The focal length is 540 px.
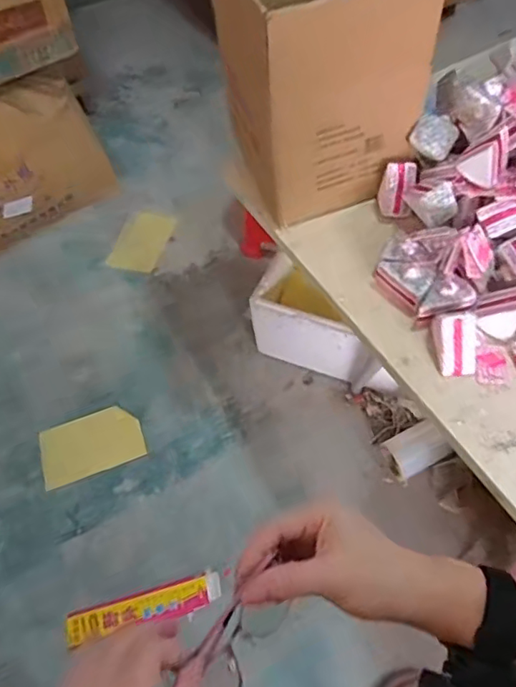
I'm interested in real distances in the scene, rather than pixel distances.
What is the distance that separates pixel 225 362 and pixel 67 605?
2.451 feet

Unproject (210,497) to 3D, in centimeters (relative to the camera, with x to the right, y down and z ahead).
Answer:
(-12.3, 41.3, 144.2)

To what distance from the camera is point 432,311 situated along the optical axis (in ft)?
2.55

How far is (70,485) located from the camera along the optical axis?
1.49 metres

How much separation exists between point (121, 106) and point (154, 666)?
7.983 ft

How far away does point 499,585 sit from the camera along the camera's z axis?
0.33m

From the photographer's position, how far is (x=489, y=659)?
321mm

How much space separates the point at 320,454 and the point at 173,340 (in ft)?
1.84

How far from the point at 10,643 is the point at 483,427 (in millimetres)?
1164

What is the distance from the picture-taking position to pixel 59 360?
163.3cm

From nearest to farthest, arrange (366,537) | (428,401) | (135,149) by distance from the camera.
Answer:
(366,537)
(428,401)
(135,149)

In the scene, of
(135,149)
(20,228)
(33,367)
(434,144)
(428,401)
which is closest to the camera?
(428,401)

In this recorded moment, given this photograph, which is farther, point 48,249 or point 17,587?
point 48,249

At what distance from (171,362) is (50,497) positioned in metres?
0.49

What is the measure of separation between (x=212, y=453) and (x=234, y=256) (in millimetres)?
716

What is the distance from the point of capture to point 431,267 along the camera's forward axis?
2.655 ft

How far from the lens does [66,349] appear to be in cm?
164.4

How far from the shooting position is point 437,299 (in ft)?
2.55

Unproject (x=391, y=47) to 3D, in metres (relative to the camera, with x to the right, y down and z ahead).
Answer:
(0.187, -0.411, 0.750)

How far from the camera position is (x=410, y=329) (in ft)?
2.70

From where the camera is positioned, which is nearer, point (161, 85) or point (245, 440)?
point (245, 440)

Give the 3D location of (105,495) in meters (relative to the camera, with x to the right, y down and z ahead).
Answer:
(-0.405, 0.410, 1.470)

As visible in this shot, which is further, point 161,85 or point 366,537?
point 161,85
